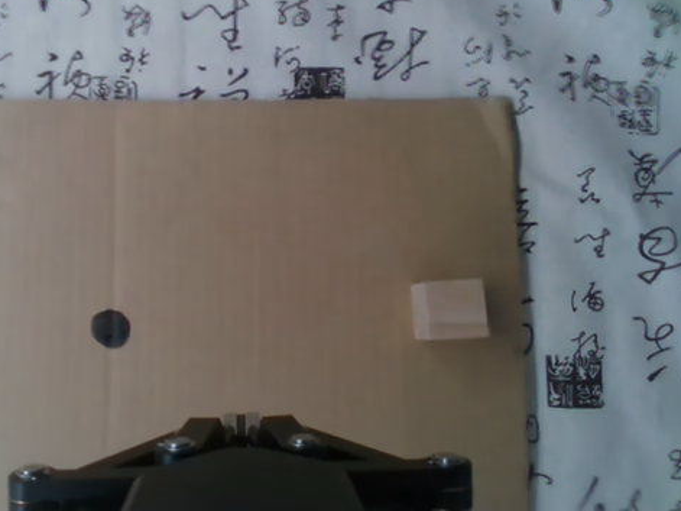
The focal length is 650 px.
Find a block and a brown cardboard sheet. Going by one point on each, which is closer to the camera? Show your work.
Block: pixel (448, 306), depth ≈ 33.1 cm
Brown cardboard sheet: pixel (246, 222), depth ≈ 36.7 cm
Compare the depths: 33.1 < 36.7
Closer to the camera: block
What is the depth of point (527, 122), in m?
0.374
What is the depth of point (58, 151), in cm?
37.3
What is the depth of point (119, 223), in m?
0.367
